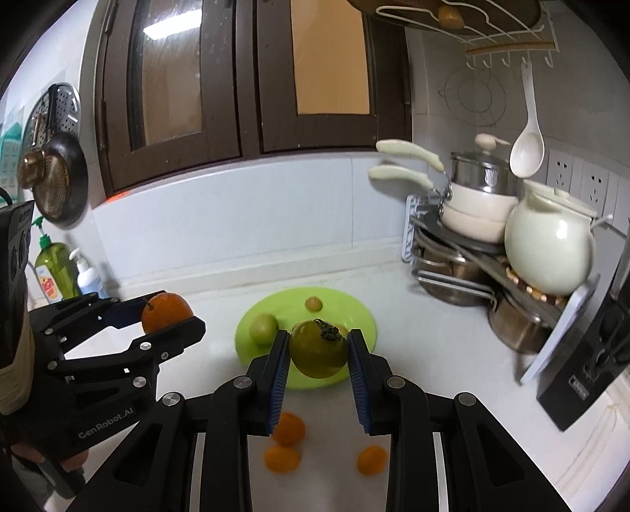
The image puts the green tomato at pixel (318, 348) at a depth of 10 cm.
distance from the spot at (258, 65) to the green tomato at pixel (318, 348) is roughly 54 cm
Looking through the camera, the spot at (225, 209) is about 45 cm away.
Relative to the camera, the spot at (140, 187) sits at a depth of 41 cm.
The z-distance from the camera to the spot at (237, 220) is 46 cm.
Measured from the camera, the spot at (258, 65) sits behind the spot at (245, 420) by 30 cm.
